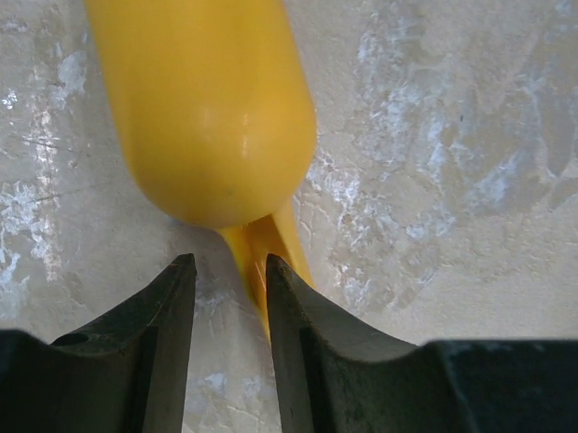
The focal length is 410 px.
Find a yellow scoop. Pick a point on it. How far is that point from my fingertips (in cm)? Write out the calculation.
Where the fingertips would meet: at (227, 286), depth ≈ 14.8 cm
Yellow scoop: at (204, 74), depth ≈ 9.9 cm
Ahead = object depth − fingertip depth = 9.9 − 14.8 = -4.9 cm
Right of the fingertips ≈ -0.5 cm
Down from the fingertips ≈ -6.0 cm
Total distance = √(ahead² + right² + down²) = √((-4.9)² + (-0.5)² + (-6.0)²) = 7.8 cm
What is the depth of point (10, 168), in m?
0.14
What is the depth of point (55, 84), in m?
0.13
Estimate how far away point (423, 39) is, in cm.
14.7
